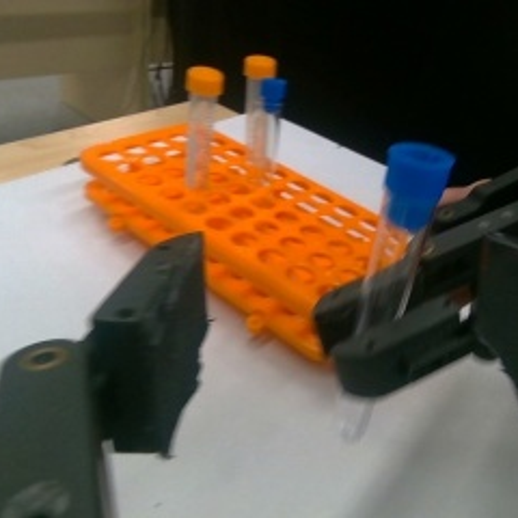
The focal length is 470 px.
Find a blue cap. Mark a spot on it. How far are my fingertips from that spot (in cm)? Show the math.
Where the fingertips would meet: at (337, 267), depth ≈ 11.2 cm
Blue cap: at (421, 162), depth ≈ 11.4 cm
Ahead = object depth - fingertip depth = 11.4 - 11.2 = 0.2 cm
Right of the fingertips ≈ 2.1 cm
Down from the fingertips ≈ -2.5 cm
Total distance = sqrt(ahead^2 + right^2 + down^2) = sqrt(0.2^2 + 2.1^2 + (-2.5)^2) = 3.3 cm
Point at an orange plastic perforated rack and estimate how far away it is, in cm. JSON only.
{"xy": [288, 232], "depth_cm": 31.1}
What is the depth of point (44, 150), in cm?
47.3
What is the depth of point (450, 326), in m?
0.14
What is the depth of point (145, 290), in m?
0.08
